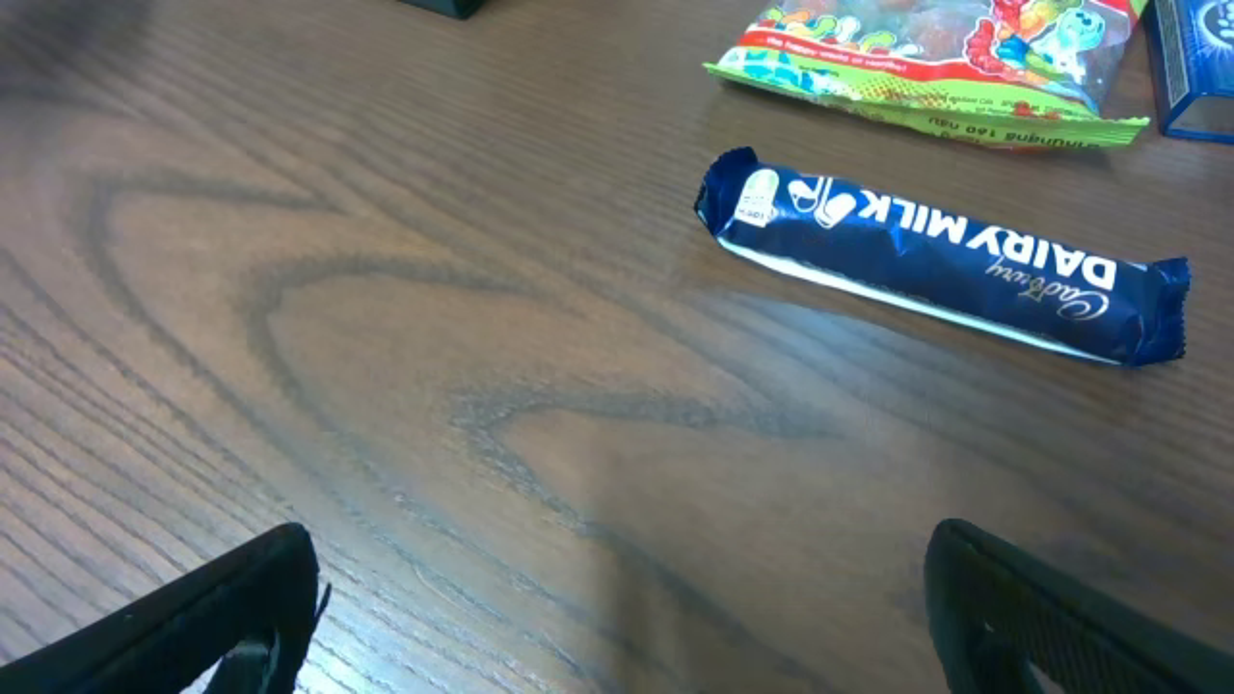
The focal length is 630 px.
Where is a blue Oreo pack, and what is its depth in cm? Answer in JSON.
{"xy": [1198, 85], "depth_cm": 21.6}
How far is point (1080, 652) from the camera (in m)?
0.063
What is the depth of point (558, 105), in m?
0.256
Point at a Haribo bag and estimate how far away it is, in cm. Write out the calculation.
Position in the image: (978, 70)
Edges: (716, 74), (1113, 74)
Apparent size = 1113 − 716 = 397 px
Actual size ≈ 14.3 cm
Depth = focal length × actual size ÷ apparent size = 630 × 14.3 ÷ 397 = 22.7 cm
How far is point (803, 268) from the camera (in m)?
0.209
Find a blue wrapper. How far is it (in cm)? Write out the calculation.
Position in the image: (999, 280)
Edges: (699, 198), (1183, 321)
Apparent size = √((1183 − 699)² + (321 − 198)²) = 499 px
Actual size ≈ 14.2 cm
Depth = focal length × actual size ÷ apparent size = 630 × 14.2 ÷ 499 = 17.9 cm
